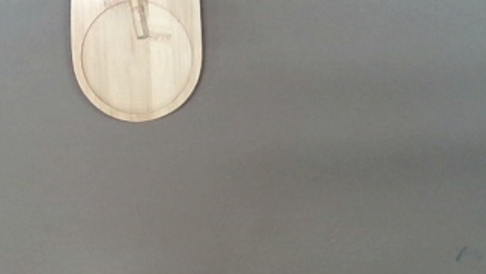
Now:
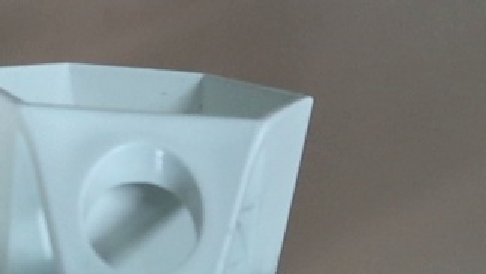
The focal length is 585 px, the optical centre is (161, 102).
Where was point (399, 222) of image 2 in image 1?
[477, 200]
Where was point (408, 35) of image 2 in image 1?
out of view
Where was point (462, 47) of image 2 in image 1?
out of view
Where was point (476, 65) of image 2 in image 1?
out of view
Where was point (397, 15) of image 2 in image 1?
out of view
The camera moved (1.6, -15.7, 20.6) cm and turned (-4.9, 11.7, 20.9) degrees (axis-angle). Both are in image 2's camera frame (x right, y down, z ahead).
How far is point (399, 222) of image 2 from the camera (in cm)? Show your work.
Same point in image 1: (477, 200)
Lens distortion: small
Without the rotation = (477, 200) rotated by (4.9, -11.7, -20.9) degrees = (342, 56)
Parallax in y = 56 - 222 = -166 px
Pixels from centre = 56 - 102 = -46 px
Depth = (focal length * move down - pixels from centre * move ahead) / parallax = (585 * (-15.7) - (-46) * 20.6) / (-166) = (-9184.5 - (-947.6)) / (-166) = -8236.9 / (-166) = 49.6 cm
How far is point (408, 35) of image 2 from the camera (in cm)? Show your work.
Same point in image 1: out of view, so can't triangulate
Estimated depth ≈ 46.1 cm
